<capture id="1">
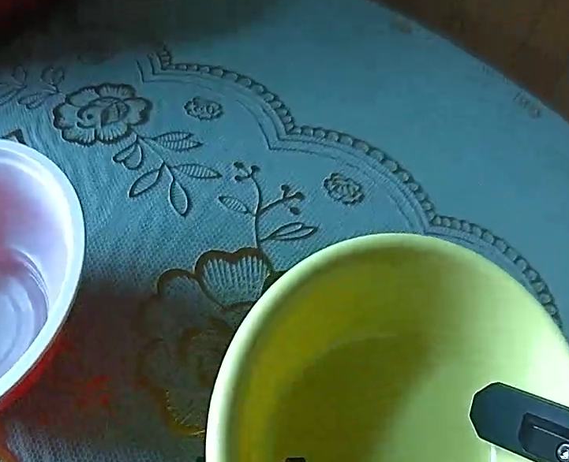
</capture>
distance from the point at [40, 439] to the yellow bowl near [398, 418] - 12.5 cm.
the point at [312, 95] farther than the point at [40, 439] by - 14.3 cm.
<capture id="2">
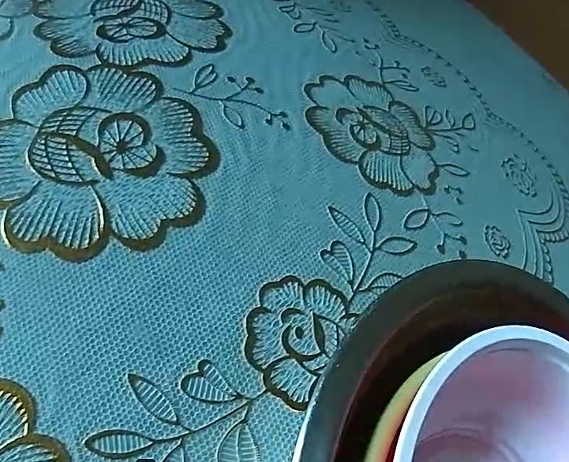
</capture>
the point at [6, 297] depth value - 15.2 cm.
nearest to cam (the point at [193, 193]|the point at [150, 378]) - The point at [150, 378].
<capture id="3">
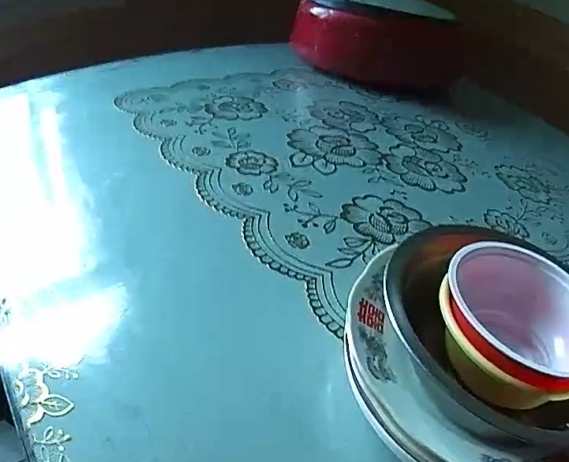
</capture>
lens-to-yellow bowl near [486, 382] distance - 25.1 cm.
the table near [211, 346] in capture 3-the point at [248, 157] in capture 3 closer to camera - The table near [211, 346] in capture 3.
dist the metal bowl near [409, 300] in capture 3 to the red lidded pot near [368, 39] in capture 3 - 59.4 cm.
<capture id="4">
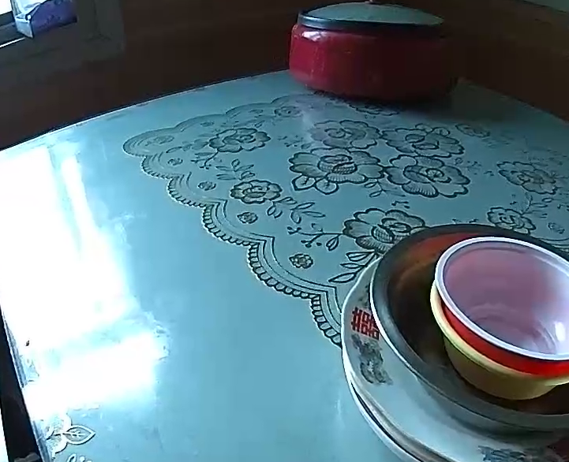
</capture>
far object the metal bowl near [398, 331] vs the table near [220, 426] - The table.
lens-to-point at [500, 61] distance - 152.6 cm.
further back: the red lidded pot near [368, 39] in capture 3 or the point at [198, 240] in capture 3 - The red lidded pot near [368, 39] in capture 3.
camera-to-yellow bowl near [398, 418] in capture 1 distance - 13.7 cm.
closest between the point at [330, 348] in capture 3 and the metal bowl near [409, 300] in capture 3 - The metal bowl near [409, 300] in capture 3.
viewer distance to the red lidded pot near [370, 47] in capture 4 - 77.3 cm.
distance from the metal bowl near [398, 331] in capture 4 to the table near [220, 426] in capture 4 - 14.2 cm.
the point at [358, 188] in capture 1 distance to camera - 24.9 cm.
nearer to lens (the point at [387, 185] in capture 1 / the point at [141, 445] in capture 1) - The point at [141, 445] in capture 1.
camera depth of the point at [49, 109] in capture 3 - 66.4 cm.
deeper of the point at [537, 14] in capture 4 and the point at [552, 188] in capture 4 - The point at [537, 14] in capture 4.
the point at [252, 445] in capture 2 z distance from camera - 15.4 cm.
